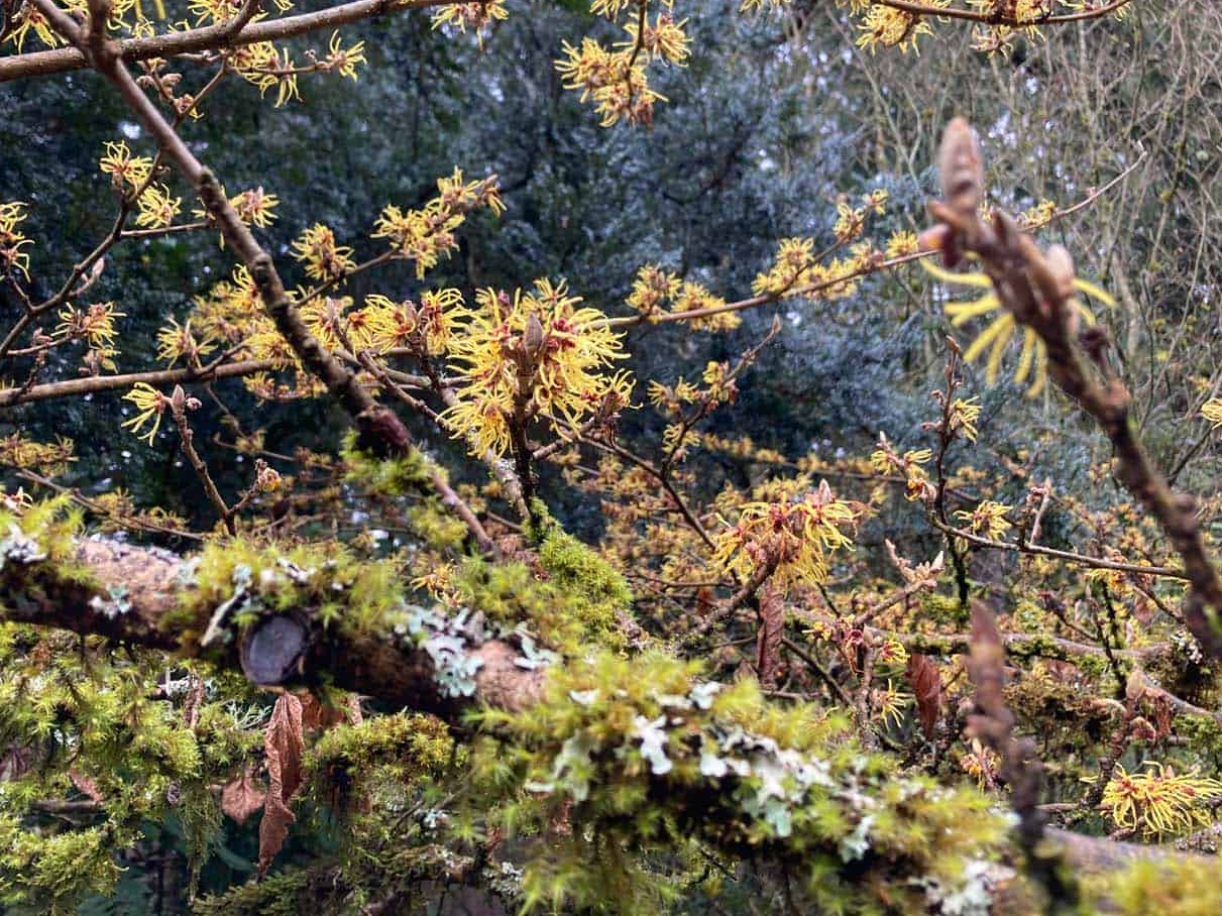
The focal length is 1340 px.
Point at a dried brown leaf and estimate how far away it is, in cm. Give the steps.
Position in the image: (281, 775)
Edge pixels: (266, 871), (292, 694)
Size in the image = √((292 − 266)² + (871 − 694)²) = 179 px
Actual size ≈ 4.9 cm
Depth = focal length × actual size / size in the image = 1340 × 4.9 / 179 = 36.7 cm
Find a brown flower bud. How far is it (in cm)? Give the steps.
Position in the image: (961, 166)
Edge pixels: (956, 117), (964, 211)
Size in the image = √((964 − 956)² + (211 − 117)²) = 94 px
Actual size ≈ 1.4 cm
Depth = focal length × actual size / size in the image = 1340 × 1.4 / 94 = 20.0 cm
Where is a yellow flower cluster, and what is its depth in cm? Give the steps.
Position in the image: (533, 364)
Edge pixels: (443, 415), (616, 333)
Size in the image = √((616 − 443)² + (415 − 333)²) = 191 px
Actual size ≈ 4.8 cm
Depth = focal length × actual size / size in the image = 1340 × 4.8 / 191 = 33.7 cm
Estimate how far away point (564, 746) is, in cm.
25.8
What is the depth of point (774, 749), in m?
0.26
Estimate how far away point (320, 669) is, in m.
0.28
